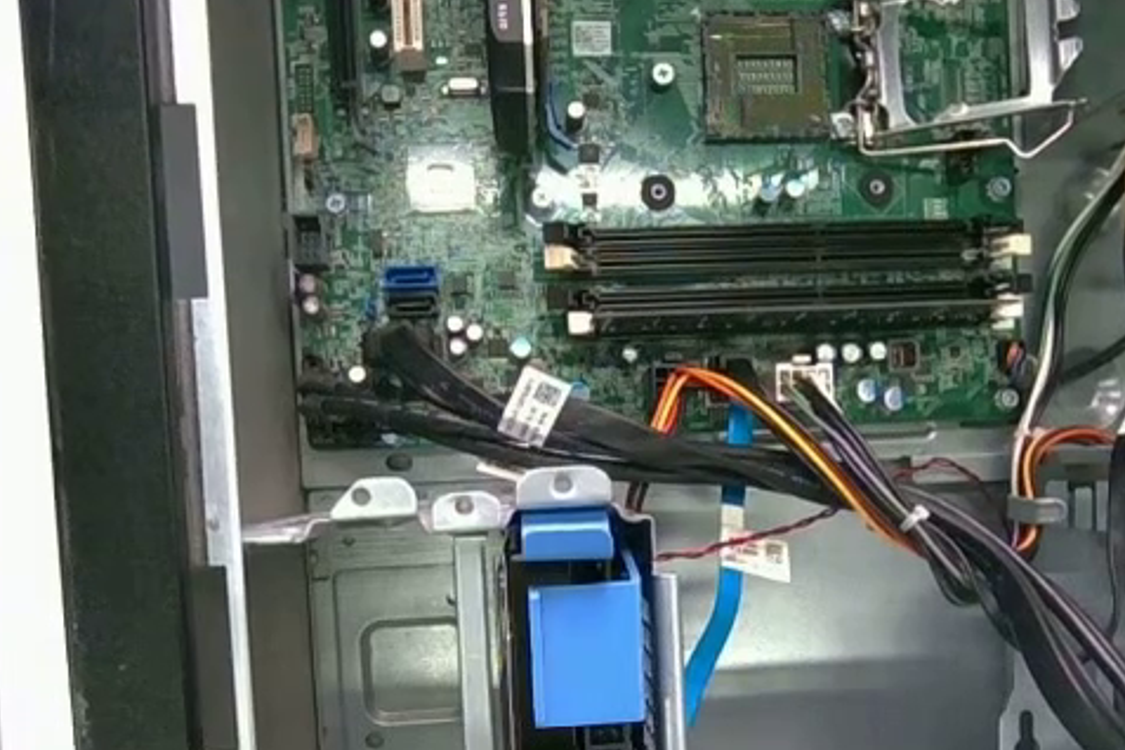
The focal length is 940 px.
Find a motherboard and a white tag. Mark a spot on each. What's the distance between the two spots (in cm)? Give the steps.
Motherboard: at (579, 159), depth ≈ 30.9 cm
White tag: at (536, 404), depth ≈ 24.0 cm
Gap across the image ≈ 9.0 cm
Depth gap = 30.9 - 24.0 = 6.9 cm
Straight-line distance = √(gap across the image² + depth gap²) = √(9.0² + 6.9²) = 11.3 cm
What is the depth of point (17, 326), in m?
0.31
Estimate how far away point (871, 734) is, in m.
0.34
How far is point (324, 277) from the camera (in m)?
0.30
